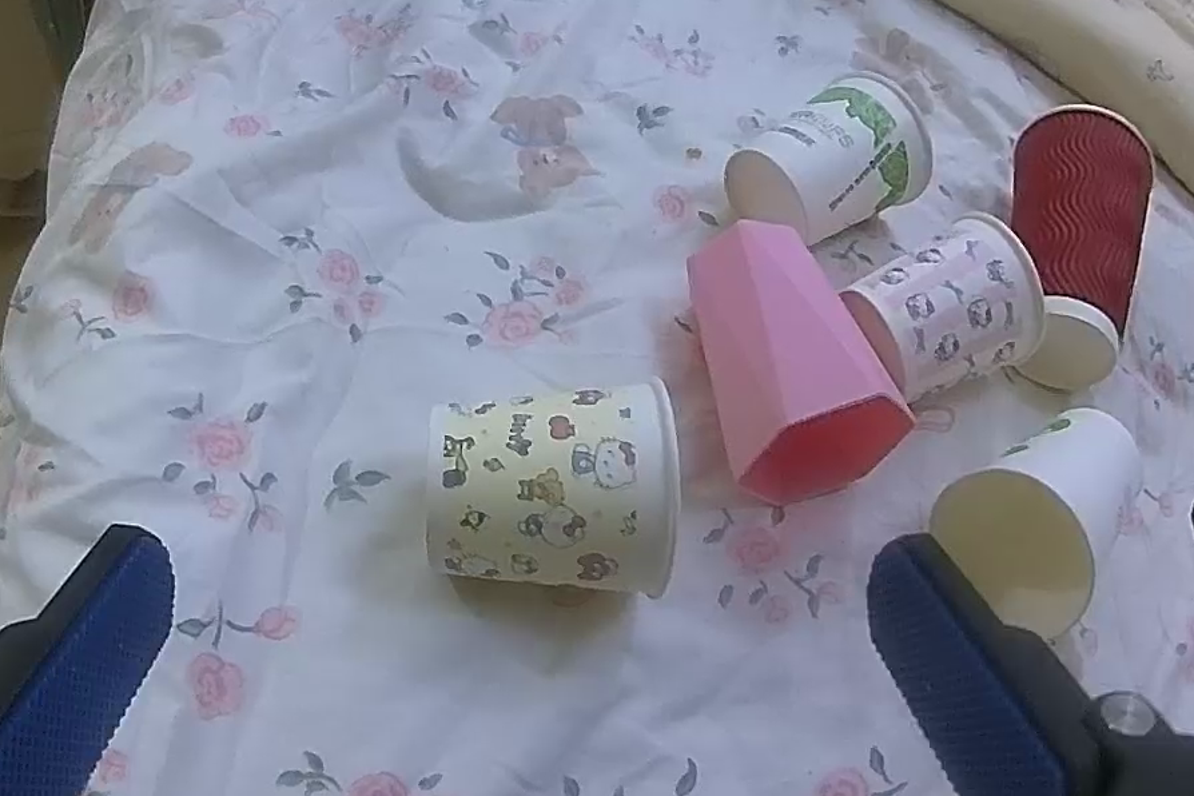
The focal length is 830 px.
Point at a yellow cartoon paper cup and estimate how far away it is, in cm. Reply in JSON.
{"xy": [546, 490], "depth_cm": 22.4}
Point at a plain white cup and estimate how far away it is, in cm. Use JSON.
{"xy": [1029, 526], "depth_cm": 23.4}
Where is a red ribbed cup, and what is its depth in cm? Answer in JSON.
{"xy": [1081, 176], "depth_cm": 33.5}
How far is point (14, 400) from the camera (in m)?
0.27
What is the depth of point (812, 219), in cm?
33.2
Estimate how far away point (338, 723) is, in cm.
21.9
